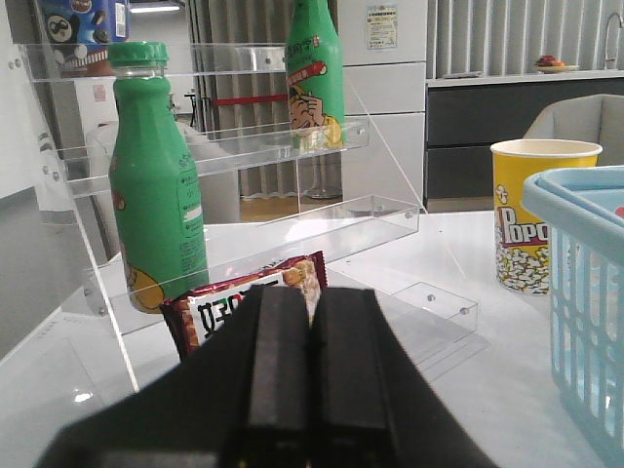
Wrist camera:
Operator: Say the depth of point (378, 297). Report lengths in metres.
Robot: approximately 0.607 m
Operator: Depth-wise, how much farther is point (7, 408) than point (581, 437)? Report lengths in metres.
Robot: approximately 0.071 m
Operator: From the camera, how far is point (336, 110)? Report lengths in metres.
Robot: approximately 0.540 m
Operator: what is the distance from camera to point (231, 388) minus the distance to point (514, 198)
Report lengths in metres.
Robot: approximately -0.497 m
